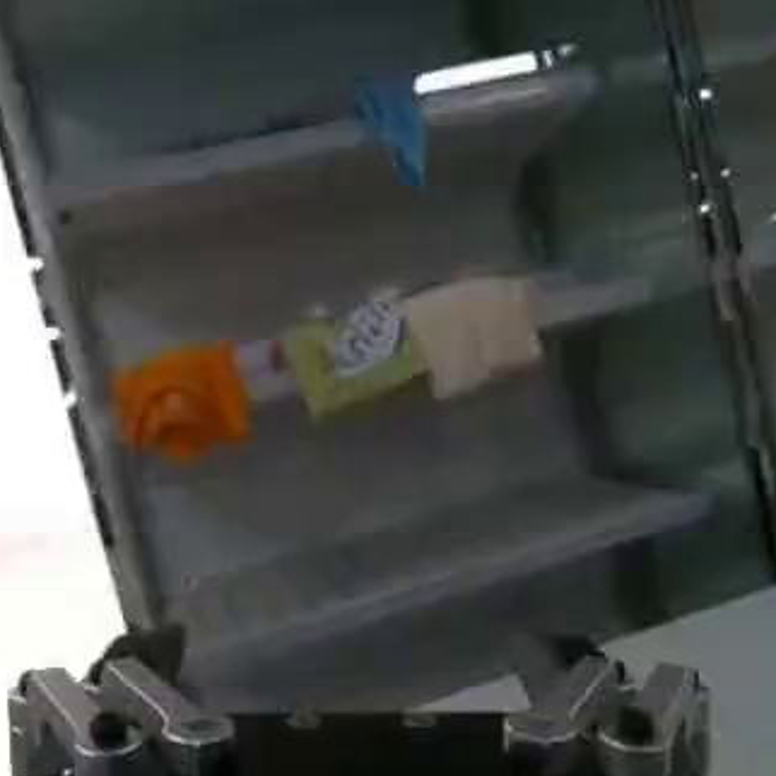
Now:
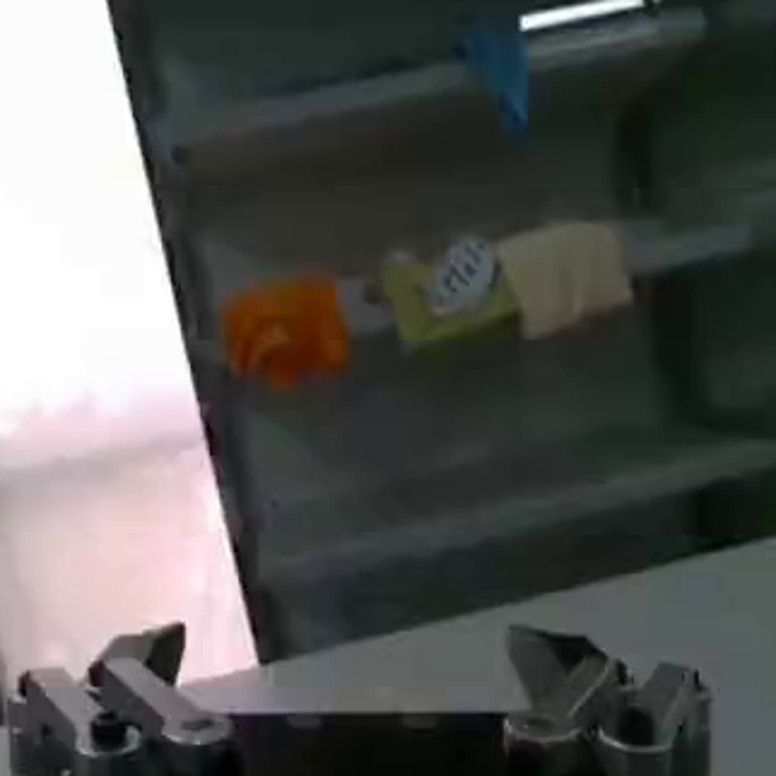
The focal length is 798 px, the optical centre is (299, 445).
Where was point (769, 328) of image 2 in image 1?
[678, 379]
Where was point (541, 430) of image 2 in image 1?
[460, 489]
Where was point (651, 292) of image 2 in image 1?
[560, 346]
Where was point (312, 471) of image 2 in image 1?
[224, 544]
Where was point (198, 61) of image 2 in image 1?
[89, 122]
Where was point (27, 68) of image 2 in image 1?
out of view
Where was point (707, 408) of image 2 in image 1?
[623, 460]
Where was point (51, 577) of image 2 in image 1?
out of view
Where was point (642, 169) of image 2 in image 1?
[543, 224]
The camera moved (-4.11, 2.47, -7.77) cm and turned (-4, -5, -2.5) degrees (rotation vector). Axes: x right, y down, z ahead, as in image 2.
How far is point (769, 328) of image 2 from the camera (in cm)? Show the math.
Match in image 1: (678, 379)
Lens distortion: small
Corrected for the turn = (678, 379) rotated by (4, 5, 2.5) degrees = (775, 337)
Shift in y = 337 − 328 = 9 px, too small to triangulate
Estimated depth ≈ 134.8 cm
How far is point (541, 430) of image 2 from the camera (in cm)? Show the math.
Match in image 1: (460, 489)
Lens distortion: small
Corrected for the turn = (460, 489) rotated by (4, 5, 2.5) degrees = (533, 442)
Shift in y = 442 − 430 = 12 px
Pixels from centre = 442 − 445 = -3 px
Depth = (focal length × move down − pixels from centre × move ahead) / shift = (798 × 2.47 − (-3) × (-7.77)) / 12 = (1971.06 − 23.31) / 12 = 1947.75 / 12 = 162.3 cm
